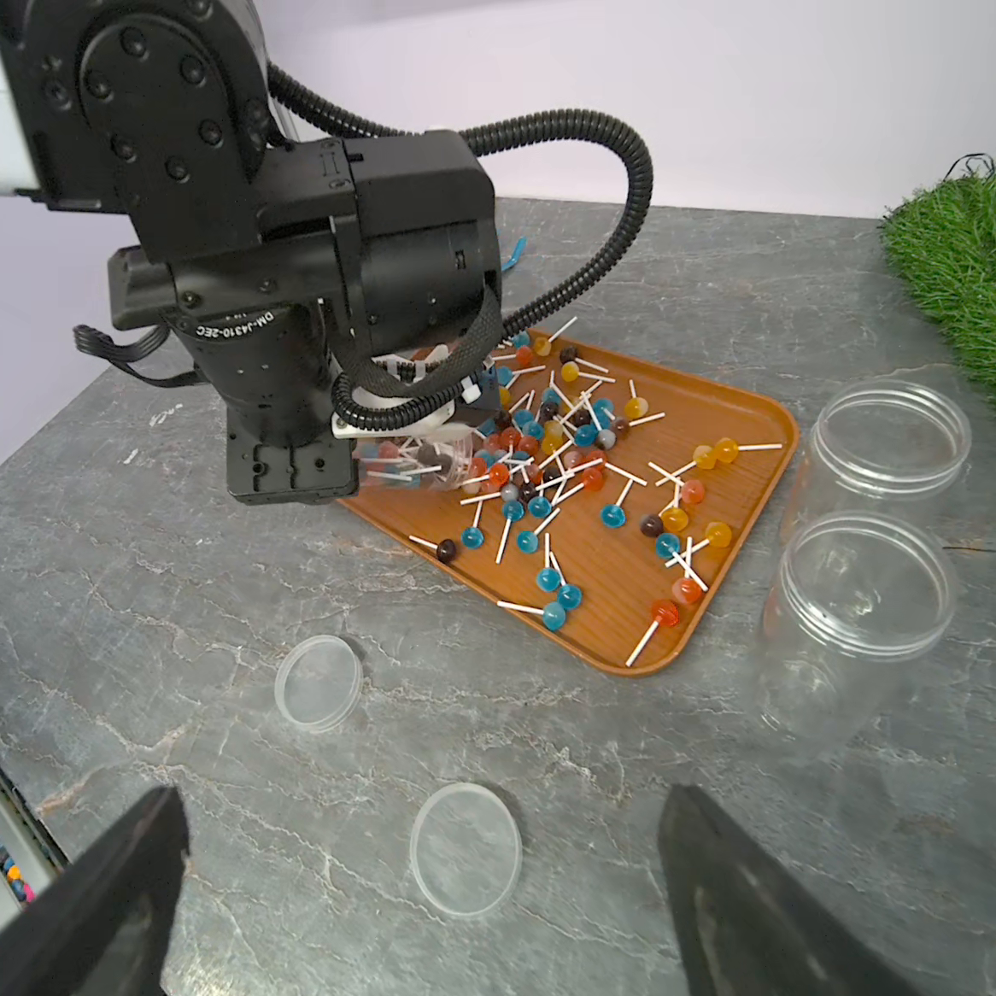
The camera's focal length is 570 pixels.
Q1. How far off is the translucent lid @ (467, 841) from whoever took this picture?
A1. Maybe 29.5 centimeters.

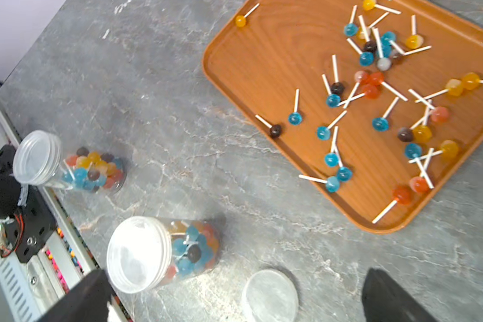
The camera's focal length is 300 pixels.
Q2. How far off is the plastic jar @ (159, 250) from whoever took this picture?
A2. Maybe 24.3 centimeters.

